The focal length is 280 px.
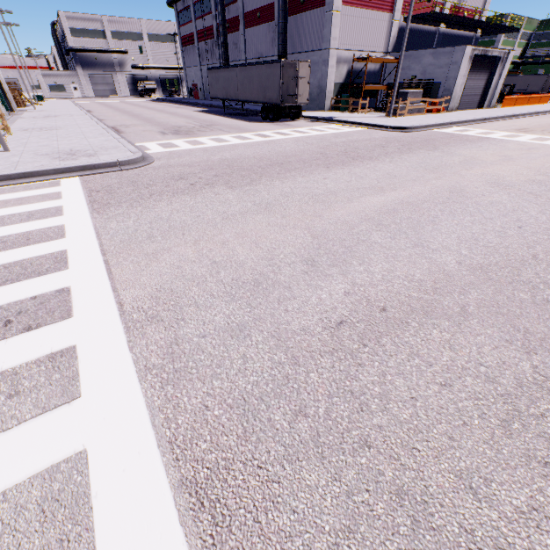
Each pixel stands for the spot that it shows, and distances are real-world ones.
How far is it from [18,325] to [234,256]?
10.1 ft

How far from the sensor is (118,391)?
2.83 m

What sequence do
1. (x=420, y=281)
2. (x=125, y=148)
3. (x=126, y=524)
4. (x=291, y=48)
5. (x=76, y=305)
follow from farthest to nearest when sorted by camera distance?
(x=291, y=48) > (x=125, y=148) > (x=420, y=281) > (x=76, y=305) > (x=126, y=524)

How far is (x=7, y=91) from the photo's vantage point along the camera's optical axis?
30.0 m

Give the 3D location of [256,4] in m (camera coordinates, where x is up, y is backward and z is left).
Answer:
(30.49, -31.96, 2.04)

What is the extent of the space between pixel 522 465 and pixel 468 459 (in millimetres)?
412

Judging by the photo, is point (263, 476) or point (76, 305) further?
point (76, 305)

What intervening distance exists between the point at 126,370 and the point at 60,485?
1060 millimetres

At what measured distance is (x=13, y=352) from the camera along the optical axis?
3.25 m

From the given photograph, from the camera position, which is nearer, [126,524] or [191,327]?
[126,524]

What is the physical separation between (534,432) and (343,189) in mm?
6976

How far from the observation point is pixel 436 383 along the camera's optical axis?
2887 mm

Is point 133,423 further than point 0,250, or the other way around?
point 0,250

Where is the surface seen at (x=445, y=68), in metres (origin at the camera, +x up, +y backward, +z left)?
(18.60, -25.53, -15.44)

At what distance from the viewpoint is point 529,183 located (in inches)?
342

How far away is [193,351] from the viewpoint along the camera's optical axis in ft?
10.6

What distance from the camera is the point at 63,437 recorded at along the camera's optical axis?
8.05ft

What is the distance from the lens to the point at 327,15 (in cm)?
2470

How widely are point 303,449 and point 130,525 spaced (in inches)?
53.2

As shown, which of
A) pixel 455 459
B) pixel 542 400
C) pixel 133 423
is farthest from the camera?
pixel 542 400

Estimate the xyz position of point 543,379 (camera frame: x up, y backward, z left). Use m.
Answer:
(-1.09, -2.92, -2.79)

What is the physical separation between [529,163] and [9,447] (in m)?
15.7

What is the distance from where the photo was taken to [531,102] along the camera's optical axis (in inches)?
1359
